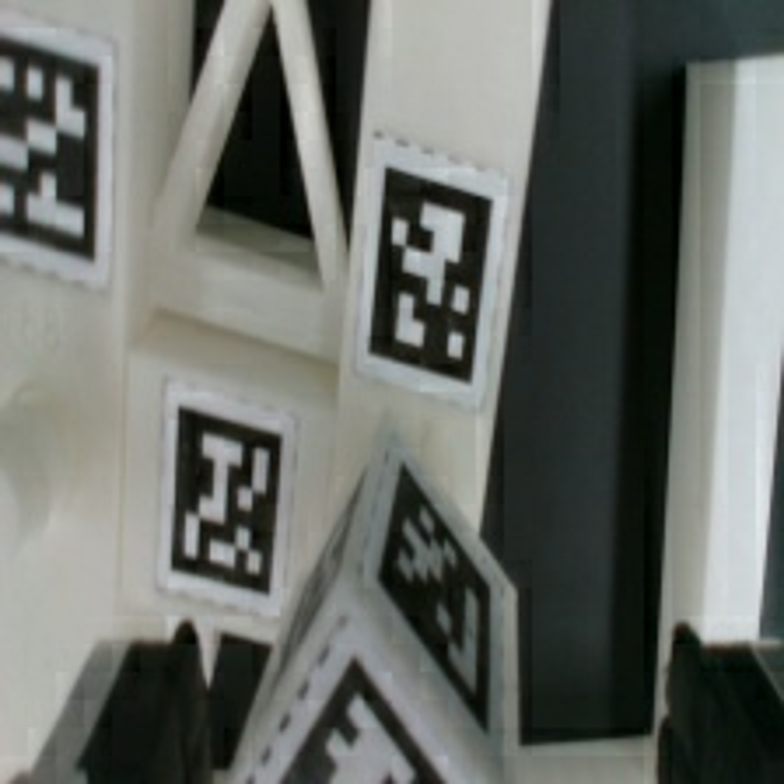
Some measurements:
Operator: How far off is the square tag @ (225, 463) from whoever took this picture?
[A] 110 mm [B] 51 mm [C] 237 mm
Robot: A
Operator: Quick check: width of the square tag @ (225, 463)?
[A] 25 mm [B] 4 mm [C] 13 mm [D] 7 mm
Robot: A
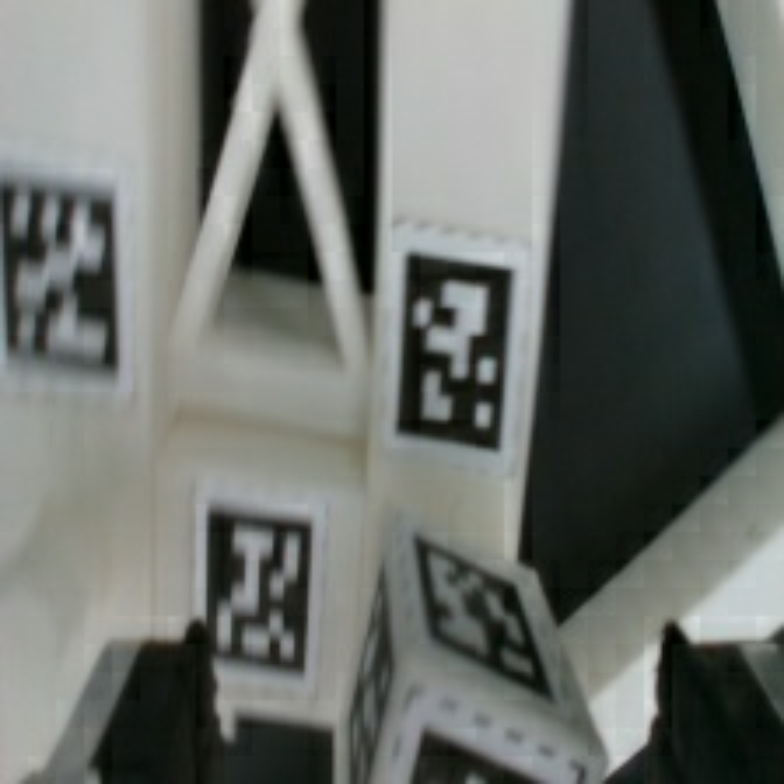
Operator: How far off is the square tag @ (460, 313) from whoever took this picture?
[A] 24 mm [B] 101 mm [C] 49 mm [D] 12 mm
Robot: B
